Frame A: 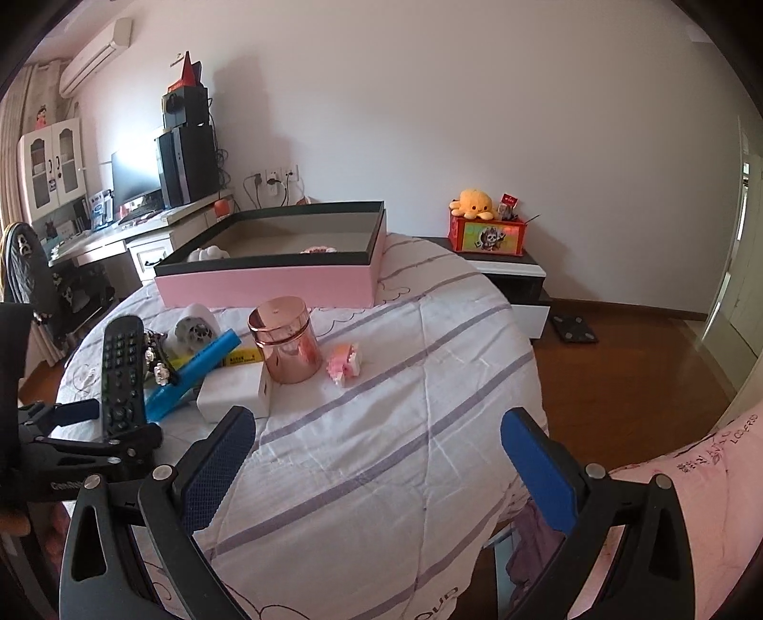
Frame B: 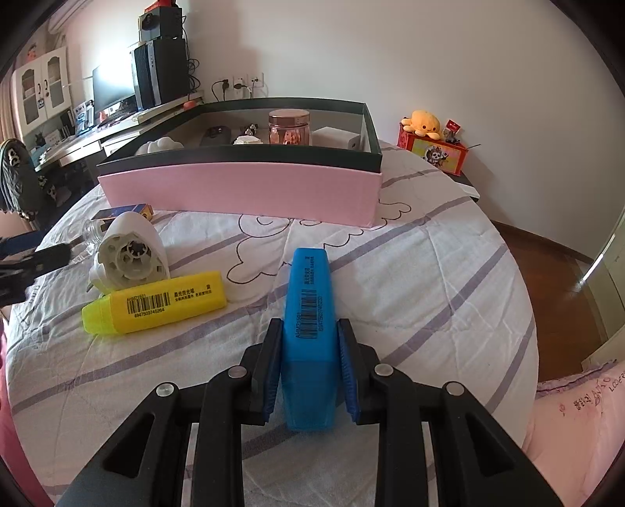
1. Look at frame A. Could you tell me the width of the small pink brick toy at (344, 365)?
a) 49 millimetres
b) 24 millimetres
b) 24 millimetres
